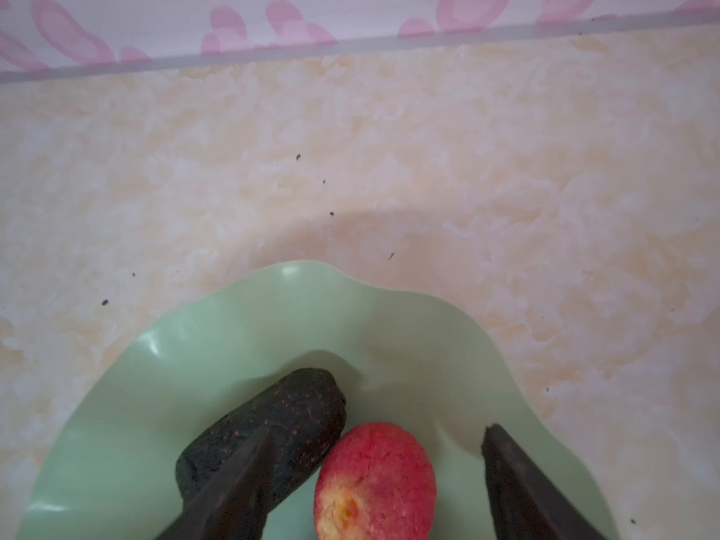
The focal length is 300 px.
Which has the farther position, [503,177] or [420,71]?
[420,71]

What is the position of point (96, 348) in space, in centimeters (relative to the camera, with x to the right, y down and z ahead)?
(-18.0, 5.0, 21.7)

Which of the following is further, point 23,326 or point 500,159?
point 23,326

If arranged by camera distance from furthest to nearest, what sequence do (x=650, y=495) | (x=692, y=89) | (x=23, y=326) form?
1. (x=23, y=326)
2. (x=692, y=89)
3. (x=650, y=495)

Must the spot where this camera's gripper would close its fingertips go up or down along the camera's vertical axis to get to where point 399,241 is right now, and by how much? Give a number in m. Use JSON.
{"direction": "up", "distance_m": 0.068}

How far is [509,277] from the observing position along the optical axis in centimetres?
18.3

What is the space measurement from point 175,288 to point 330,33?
0.249 metres

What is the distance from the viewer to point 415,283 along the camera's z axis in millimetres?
192

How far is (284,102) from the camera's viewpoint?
253 mm

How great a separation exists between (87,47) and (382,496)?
1.496ft

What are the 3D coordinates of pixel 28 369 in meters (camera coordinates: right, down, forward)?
(-0.229, 0.064, 0.222)

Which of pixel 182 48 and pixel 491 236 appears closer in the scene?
pixel 491 236

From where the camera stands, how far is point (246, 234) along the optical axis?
0.223 m

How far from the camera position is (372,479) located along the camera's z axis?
124mm

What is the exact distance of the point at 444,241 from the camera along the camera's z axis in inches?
7.73

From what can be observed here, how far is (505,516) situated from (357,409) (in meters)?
0.096

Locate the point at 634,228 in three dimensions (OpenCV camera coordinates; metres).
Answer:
(0.170, -0.024, 0.178)

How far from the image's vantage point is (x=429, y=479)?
5.19 inches

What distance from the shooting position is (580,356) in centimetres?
16.4

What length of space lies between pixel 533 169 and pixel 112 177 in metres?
0.328

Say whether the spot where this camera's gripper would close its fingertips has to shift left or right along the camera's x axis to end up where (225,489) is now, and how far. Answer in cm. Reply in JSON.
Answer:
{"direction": "left", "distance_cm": 3.4}

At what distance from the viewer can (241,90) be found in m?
0.266

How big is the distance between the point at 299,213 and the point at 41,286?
202mm

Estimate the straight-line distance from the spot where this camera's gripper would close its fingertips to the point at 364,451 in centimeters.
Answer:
4.4

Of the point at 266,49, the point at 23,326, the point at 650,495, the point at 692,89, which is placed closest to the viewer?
the point at 650,495

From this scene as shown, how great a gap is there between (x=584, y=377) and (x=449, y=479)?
91 millimetres

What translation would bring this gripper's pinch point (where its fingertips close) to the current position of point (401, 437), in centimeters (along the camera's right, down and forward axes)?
(1.5, 2.1, 4.3)
